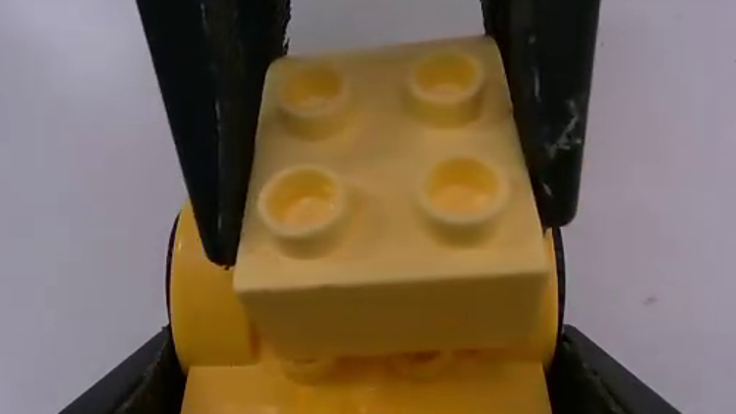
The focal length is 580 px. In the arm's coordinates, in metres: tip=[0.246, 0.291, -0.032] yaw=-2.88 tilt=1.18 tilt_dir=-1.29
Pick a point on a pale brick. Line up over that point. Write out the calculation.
Pale brick: at (384, 189)
Where the gripper would land: (369, 363)
Offset right in the picture ≈ 0.003 m
Offset up in the picture ≈ 0.005 m
Picture right, in the arm's axes = (cos(yaw), sin(yaw)) = (cos(-2.88), sin(-2.88)) = (-0.966, -0.259)
Picture up, in the arm's axes = (-sin(yaw), cos(yaw)) = (0.259, -0.966)
Move = offset right · picture right + offset up · picture up = 0.003 · (-0.966, -0.259) + 0.005 · (0.259, -0.966) = (-0.002, -0.006) m
Target = tip + move = (0.246, 0.291) + (-0.002, -0.006) = (0.244, 0.285) m
Distance to move = √((-0.002)² + (-0.006)²) = 0.006 m
Already lined up (within 0.02 m)? 0.006 < 0.02, so yes
